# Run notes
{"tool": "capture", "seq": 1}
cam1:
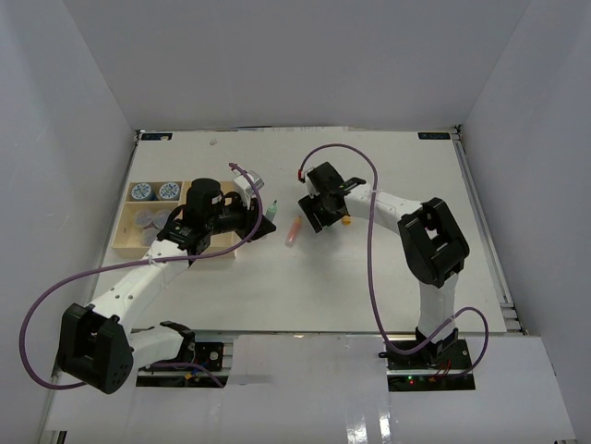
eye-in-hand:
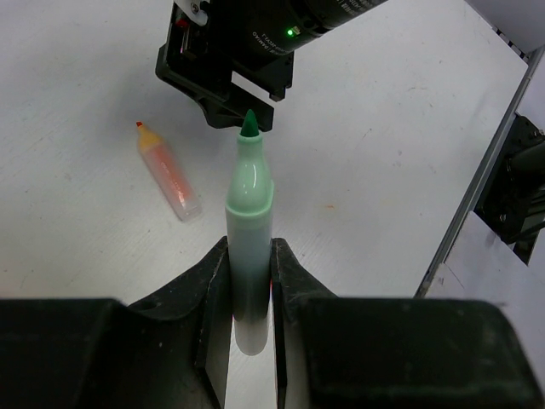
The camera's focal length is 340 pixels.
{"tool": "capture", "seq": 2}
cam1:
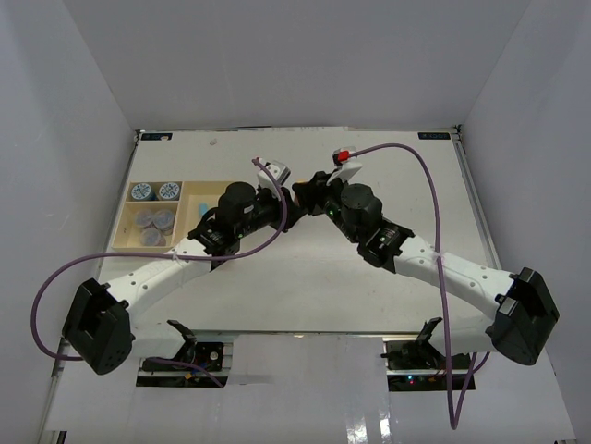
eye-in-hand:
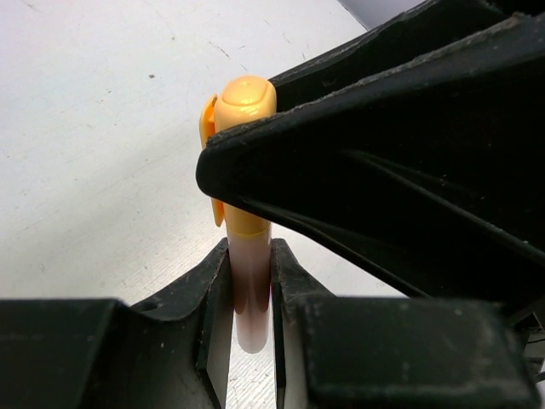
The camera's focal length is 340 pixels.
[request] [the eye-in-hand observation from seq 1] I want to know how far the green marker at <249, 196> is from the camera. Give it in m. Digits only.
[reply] 0.095
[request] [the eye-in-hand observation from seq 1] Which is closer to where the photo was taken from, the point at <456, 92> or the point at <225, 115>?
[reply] point at <225, 115>
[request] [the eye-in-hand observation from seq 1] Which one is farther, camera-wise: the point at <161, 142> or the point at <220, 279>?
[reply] point at <161, 142>
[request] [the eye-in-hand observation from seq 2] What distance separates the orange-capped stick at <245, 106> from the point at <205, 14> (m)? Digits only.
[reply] 0.483
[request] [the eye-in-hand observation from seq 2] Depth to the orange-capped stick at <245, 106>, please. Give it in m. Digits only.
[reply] 0.080
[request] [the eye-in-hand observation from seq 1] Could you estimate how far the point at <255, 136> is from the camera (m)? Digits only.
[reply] 0.092
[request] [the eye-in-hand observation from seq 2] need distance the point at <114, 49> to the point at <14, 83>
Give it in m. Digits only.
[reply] 0.117
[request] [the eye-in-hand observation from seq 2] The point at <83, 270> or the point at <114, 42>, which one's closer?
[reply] point at <83, 270>
